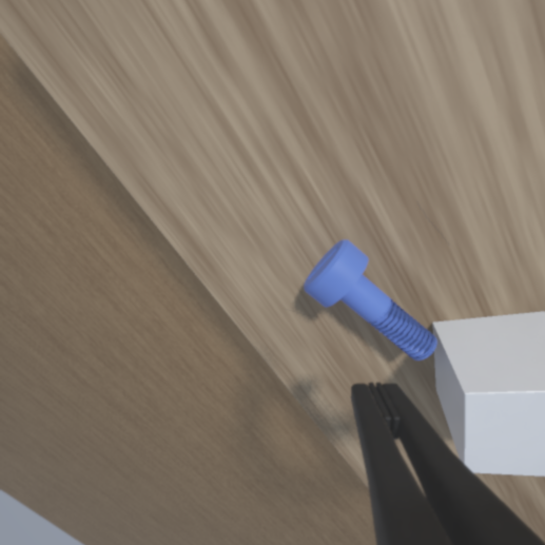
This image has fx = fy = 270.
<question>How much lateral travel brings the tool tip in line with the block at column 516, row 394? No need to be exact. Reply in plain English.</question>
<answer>For the block at column 516, row 394: 3 inches to the right.</answer>
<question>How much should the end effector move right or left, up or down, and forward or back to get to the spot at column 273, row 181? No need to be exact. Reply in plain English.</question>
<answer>To get to the spot at column 273, row 181: 2 inches to the left, 3 inches up and 3 inches forward.</answer>
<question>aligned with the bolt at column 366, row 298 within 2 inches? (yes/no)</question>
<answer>Yes.</answer>
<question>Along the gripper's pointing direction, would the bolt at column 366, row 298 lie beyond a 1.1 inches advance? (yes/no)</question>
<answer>Yes.</answer>
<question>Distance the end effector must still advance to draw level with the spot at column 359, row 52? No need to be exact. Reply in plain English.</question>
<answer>Something like 2 inches.</answer>
